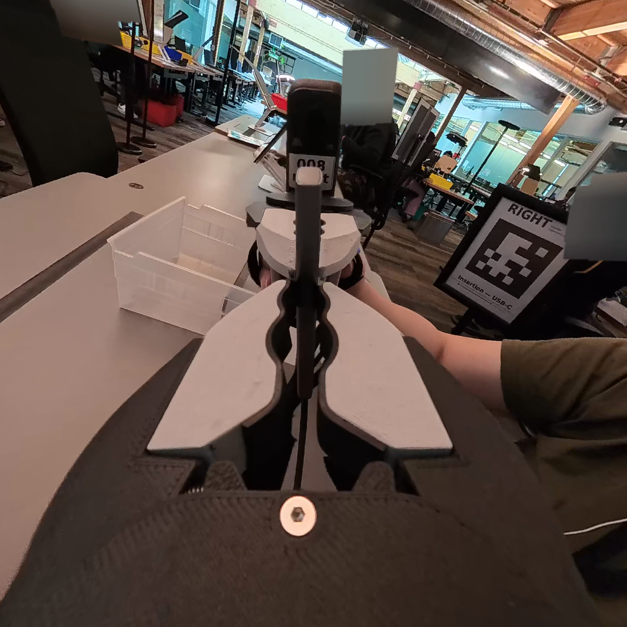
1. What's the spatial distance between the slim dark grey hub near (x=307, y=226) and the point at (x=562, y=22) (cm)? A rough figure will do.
Looks like 713 centimetres.
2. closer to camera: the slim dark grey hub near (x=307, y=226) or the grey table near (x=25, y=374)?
The nearer one is the slim dark grey hub.
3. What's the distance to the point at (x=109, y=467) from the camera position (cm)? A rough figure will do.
The camera is 6 centimetres from the point at (x=109, y=467).
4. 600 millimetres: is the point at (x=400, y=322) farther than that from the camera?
nope
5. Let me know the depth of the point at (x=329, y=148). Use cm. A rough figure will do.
Looks like 24 centimetres.
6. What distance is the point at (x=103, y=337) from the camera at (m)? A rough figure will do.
Depth: 0.35 metres.
